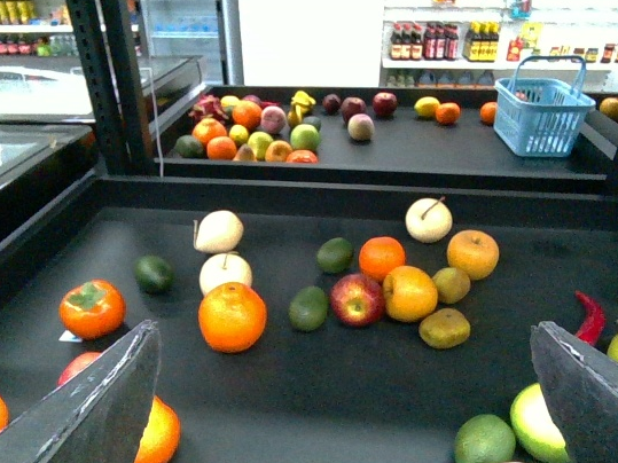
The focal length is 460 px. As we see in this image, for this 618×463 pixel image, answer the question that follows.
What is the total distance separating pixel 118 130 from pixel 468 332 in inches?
34.33

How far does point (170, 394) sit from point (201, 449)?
10.0cm

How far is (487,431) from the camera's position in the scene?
506mm

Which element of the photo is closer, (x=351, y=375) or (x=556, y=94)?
(x=351, y=375)

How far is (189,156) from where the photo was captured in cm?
141.6

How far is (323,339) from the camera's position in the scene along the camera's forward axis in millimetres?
695

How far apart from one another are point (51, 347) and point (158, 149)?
702 millimetres

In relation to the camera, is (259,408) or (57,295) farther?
(57,295)

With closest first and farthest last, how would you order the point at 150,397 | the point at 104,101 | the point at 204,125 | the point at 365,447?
the point at 150,397, the point at 365,447, the point at 104,101, the point at 204,125

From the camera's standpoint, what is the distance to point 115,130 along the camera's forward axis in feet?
3.435

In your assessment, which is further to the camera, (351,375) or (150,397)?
(351,375)

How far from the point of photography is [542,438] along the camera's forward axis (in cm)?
50.2

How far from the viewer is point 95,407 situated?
7.4cm

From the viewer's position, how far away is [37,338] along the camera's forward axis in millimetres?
699

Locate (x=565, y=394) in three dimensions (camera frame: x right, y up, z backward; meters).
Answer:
(0.051, -0.032, -0.089)

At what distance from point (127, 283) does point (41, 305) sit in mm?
142

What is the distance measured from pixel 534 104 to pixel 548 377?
151.3 centimetres

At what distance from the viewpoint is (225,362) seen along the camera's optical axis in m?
0.659

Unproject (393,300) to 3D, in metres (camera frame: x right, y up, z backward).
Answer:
(0.132, -0.108, -0.712)

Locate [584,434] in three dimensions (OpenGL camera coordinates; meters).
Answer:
(0.051, -0.038, -0.085)

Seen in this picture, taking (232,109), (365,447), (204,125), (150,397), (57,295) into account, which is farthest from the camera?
(232,109)

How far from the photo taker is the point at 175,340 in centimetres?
69.6

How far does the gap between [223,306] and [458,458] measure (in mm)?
349
